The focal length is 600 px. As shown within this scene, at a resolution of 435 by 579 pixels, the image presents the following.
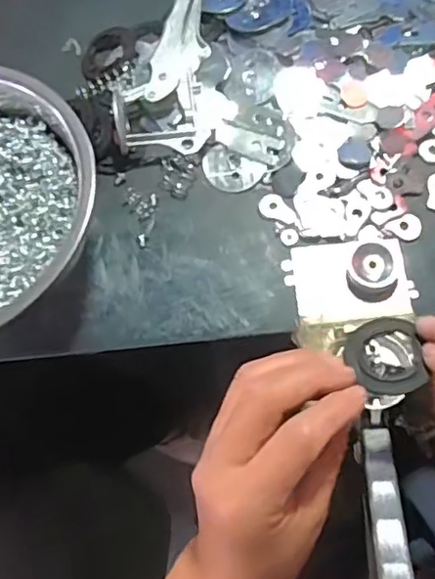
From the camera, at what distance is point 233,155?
43.4cm

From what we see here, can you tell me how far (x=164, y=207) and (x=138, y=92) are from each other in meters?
0.09

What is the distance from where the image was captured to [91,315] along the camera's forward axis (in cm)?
41.1

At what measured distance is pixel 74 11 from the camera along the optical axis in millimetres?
498

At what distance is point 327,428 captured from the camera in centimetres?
28.1

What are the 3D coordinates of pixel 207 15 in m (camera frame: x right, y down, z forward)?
(-0.008, -0.220, 0.470)

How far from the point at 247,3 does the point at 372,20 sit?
0.10m

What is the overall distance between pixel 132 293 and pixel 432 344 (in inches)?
7.94

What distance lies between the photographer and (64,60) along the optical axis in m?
0.48

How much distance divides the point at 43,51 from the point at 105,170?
0.414 ft

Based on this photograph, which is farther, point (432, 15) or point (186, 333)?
point (432, 15)

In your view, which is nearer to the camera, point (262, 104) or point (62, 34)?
point (262, 104)

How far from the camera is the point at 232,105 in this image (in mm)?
439

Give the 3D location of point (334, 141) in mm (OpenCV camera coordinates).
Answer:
(84, -106, 419)

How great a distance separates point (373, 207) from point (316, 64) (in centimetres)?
12.0

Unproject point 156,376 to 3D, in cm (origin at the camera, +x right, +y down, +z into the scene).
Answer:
(-5.7, 8.2, 60.2)

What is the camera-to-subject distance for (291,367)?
0.985 ft

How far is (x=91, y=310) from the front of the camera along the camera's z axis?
0.41 metres

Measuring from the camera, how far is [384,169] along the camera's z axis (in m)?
0.41

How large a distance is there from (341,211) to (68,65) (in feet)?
0.81

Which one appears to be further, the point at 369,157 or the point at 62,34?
the point at 62,34
